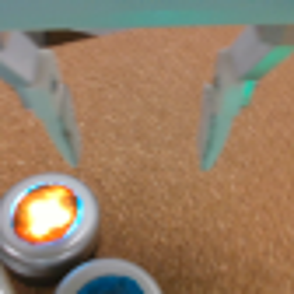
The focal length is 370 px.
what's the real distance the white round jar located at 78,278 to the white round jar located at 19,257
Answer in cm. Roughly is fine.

4 cm

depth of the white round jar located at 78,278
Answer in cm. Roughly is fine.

21 cm

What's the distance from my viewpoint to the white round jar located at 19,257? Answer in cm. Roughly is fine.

22 cm

